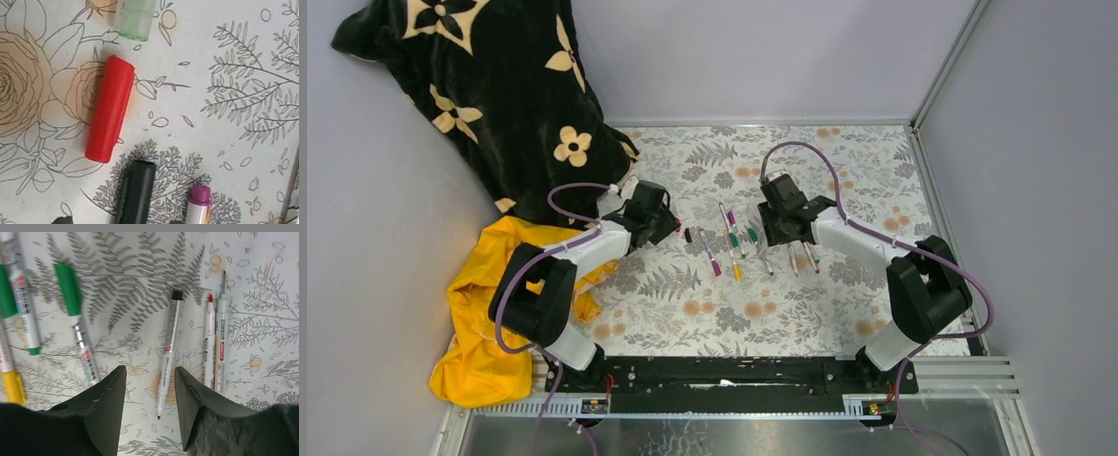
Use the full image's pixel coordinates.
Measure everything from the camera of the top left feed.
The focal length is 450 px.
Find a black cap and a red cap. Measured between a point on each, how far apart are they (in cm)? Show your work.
Black cap: pixel (135, 205), depth ≈ 19.6 cm
Red cap: pixel (108, 127), depth ≈ 17.8 cm
Offset across the image ≈ 3.4 cm
Depth offset = 19.6 − 17.8 = 1.8 cm
Straight-line distance = √(offset across the image² + depth offset²) = √(3.4² + 1.8²) = 3.8 cm
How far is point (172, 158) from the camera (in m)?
0.21
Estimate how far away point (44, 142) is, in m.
0.18
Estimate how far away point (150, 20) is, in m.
0.17
